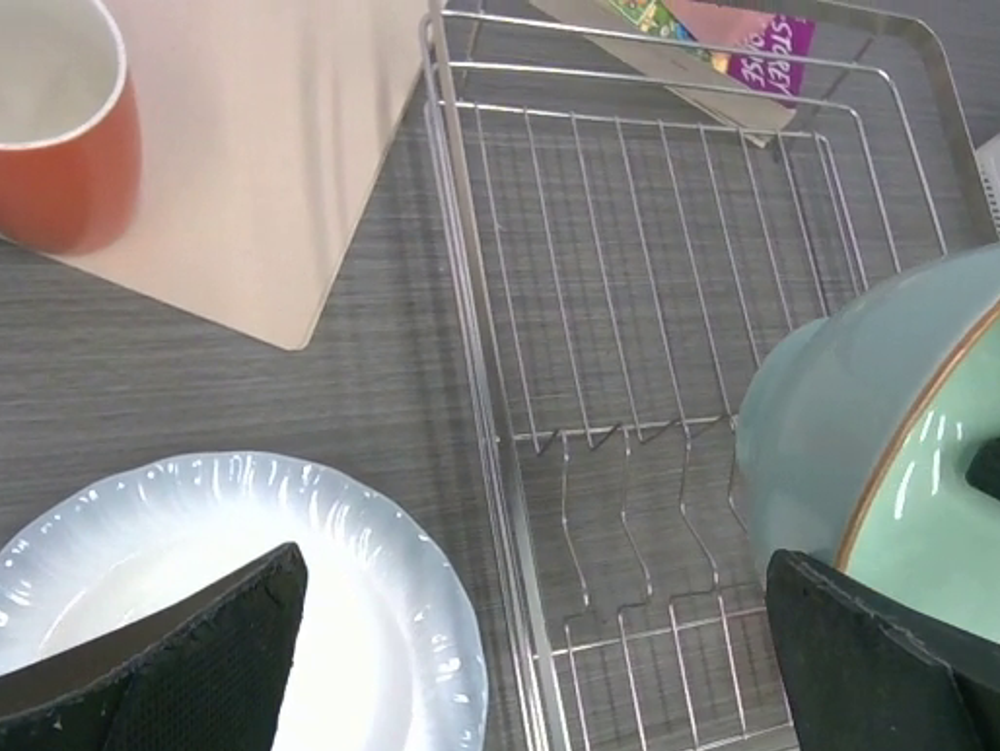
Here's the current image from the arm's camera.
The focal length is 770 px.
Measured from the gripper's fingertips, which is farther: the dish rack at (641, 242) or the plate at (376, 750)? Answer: dish rack
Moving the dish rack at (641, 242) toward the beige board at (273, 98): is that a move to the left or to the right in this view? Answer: left
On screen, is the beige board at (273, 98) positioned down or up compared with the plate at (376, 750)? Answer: up
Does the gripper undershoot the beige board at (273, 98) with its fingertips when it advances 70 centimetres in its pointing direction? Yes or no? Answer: no
